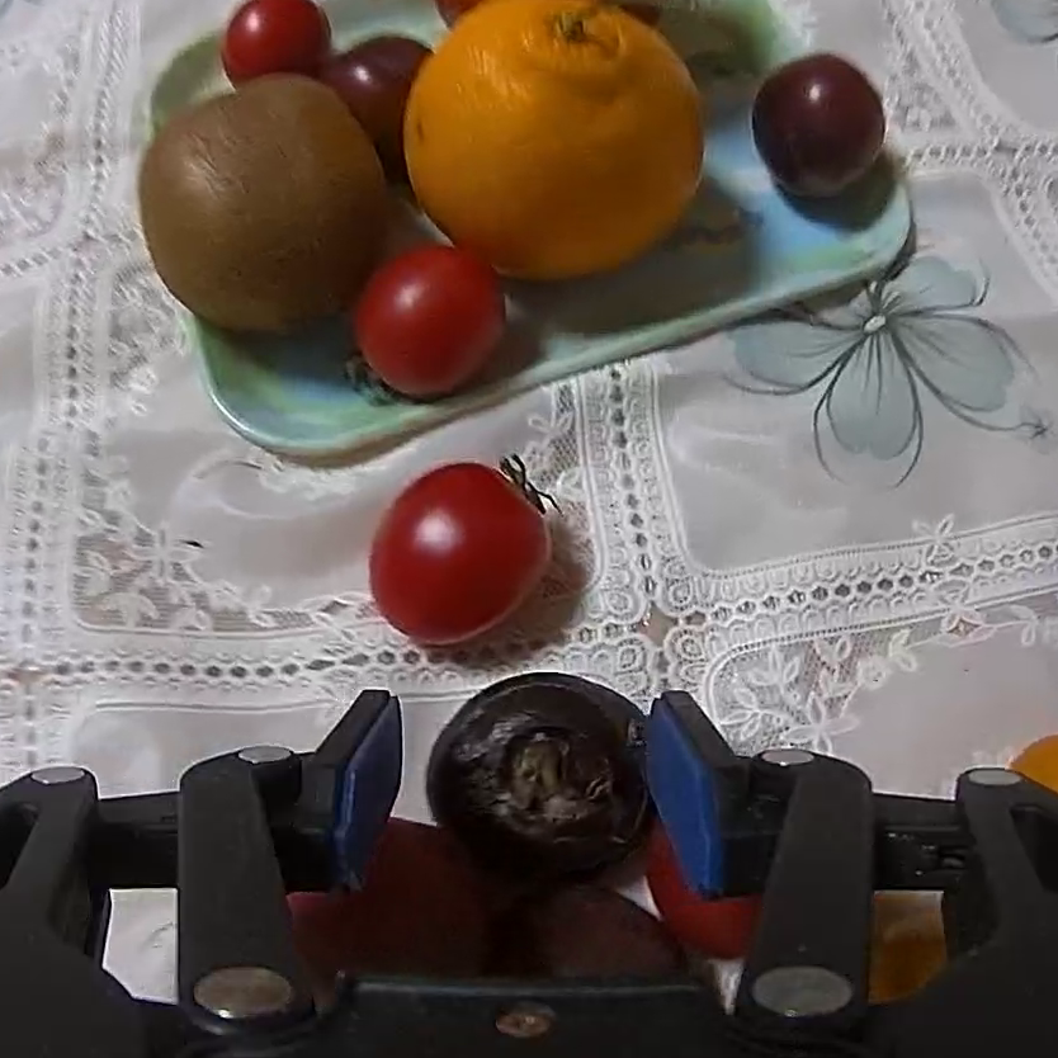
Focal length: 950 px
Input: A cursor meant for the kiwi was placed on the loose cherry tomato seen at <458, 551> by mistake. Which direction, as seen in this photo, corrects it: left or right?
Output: Left.
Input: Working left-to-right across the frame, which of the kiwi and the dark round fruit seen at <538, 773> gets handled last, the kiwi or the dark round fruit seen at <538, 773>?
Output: The dark round fruit.
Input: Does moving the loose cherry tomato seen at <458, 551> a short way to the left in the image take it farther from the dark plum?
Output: Yes.
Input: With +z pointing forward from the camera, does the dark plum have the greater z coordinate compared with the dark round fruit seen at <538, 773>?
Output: Yes.
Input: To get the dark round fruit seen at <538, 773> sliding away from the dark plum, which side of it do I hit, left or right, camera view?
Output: Right.
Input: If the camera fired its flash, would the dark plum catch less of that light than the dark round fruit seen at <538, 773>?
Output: Yes.
